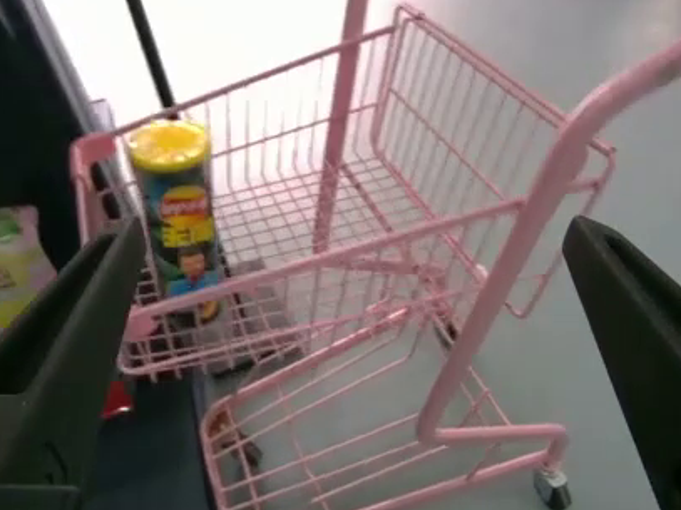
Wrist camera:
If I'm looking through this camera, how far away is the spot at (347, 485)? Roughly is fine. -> 102 centimetres
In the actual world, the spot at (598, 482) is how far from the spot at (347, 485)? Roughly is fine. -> 46 centimetres
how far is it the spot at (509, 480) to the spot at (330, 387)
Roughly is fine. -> 39 centimetres
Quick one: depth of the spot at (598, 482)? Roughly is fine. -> 105 centimetres
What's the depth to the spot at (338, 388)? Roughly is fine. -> 119 centimetres
